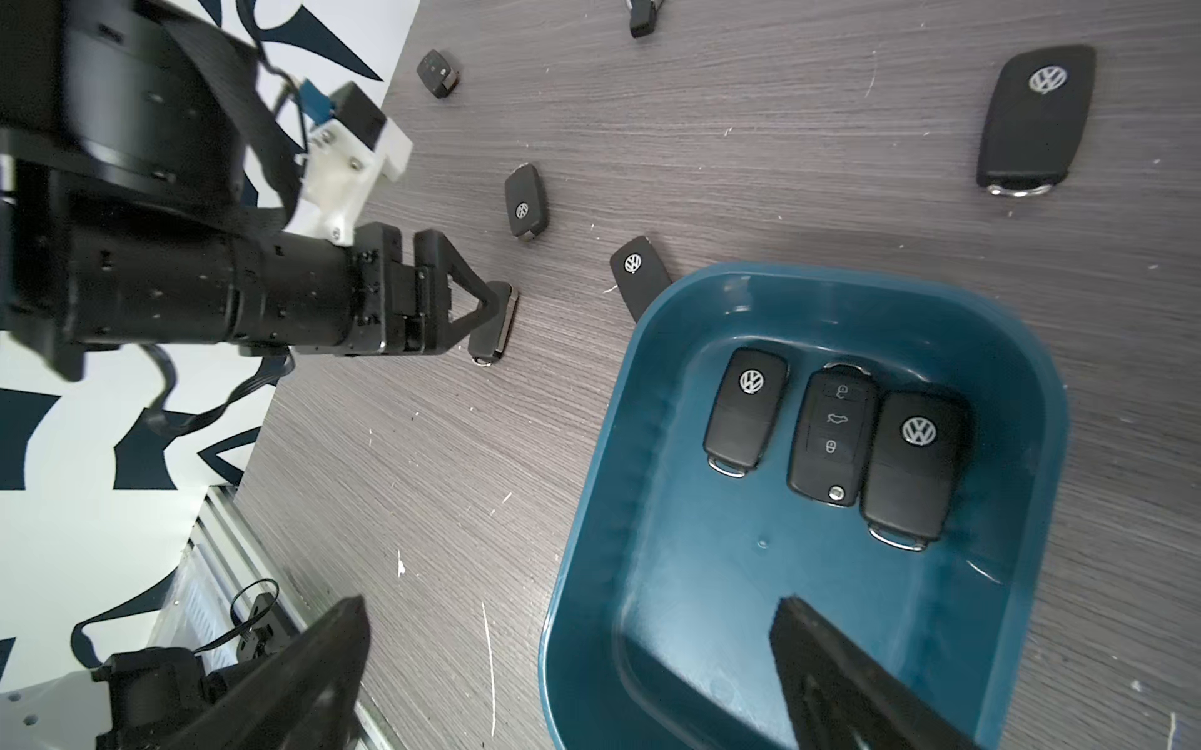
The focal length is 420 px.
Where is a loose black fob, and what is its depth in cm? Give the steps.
Position in the image: (640, 272)
Edge pixels: (618, 289), (663, 264)
Size in the image = sqrt((663 - 618)**2 + (289 - 264)**2) = 51 px
Actual size ~ 3.5 cm
Depth = focal length * actual size / size in the image = 420 * 3.5 / 51 = 28.8 cm
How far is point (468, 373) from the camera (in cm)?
38.5
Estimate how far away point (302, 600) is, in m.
0.452
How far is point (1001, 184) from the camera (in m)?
0.209
